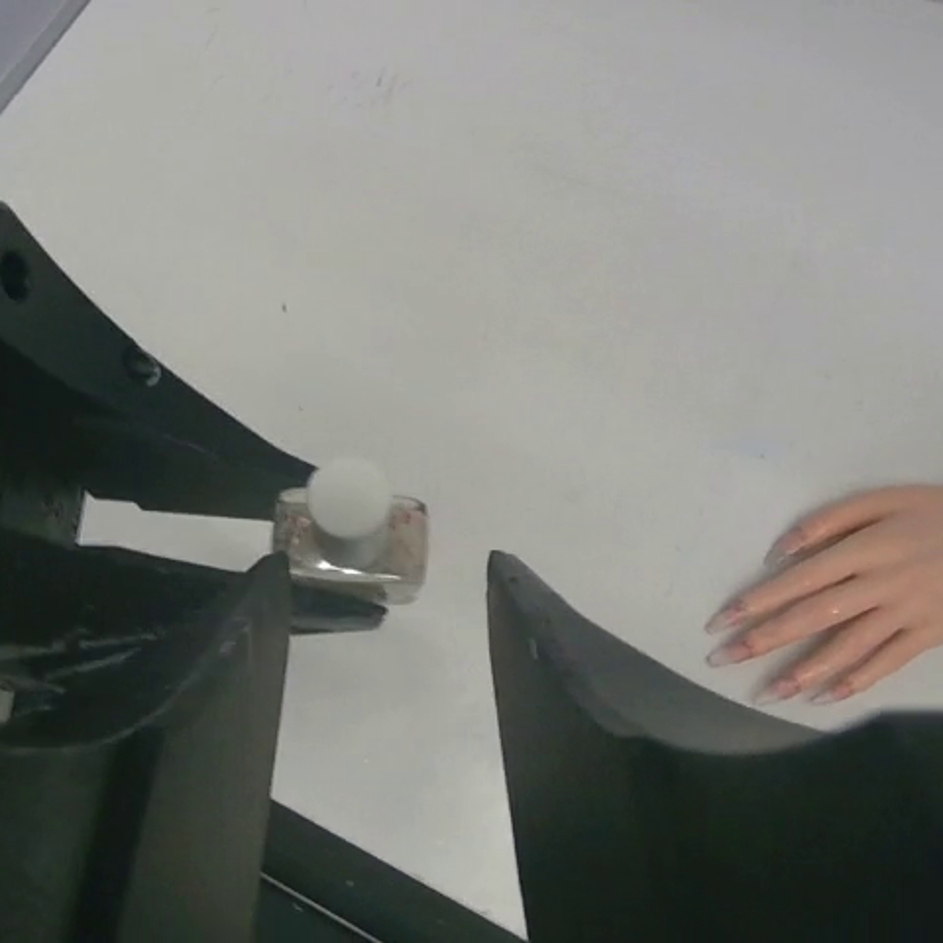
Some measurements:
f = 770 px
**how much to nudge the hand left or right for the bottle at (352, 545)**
0.3 inches to the left.

